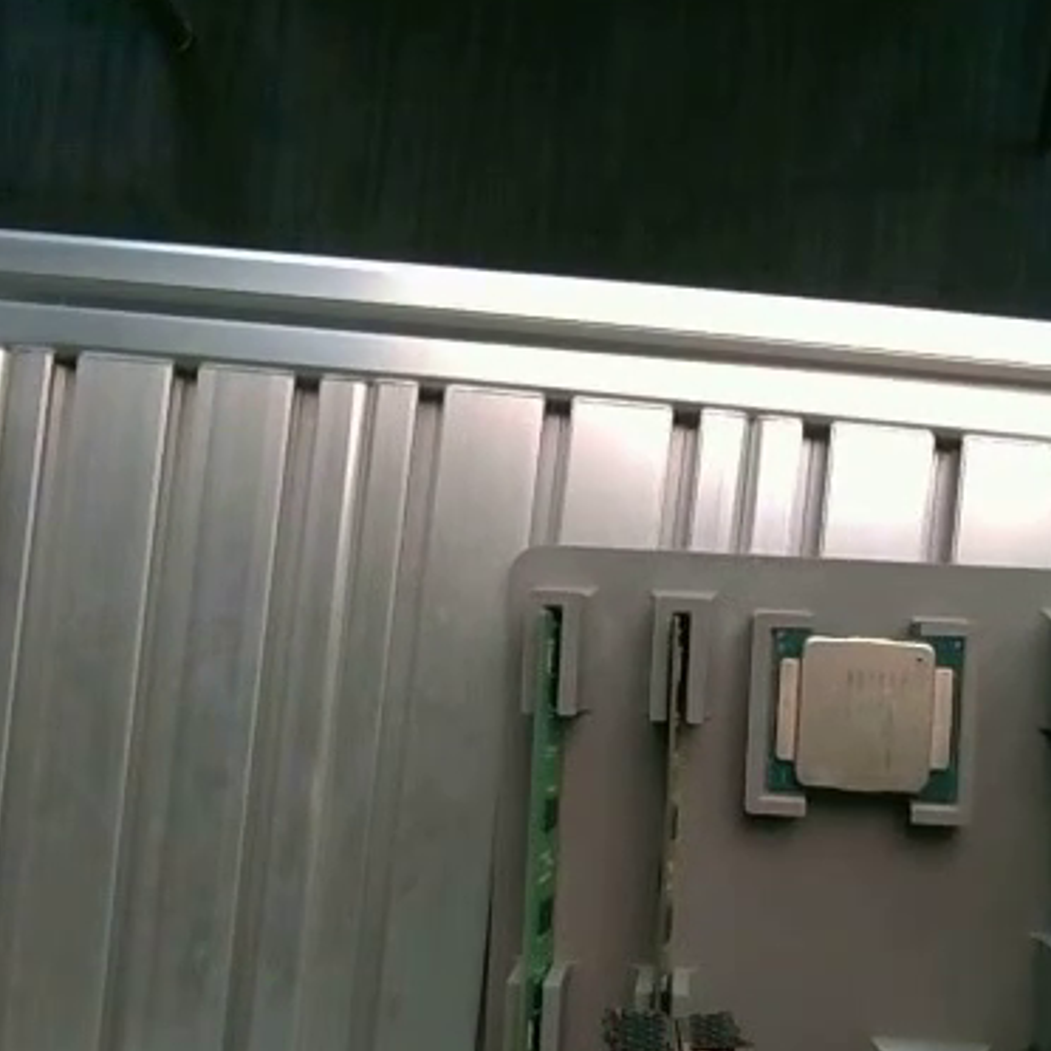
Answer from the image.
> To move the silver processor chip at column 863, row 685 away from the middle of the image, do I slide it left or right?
right
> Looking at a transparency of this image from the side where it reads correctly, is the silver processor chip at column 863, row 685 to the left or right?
right
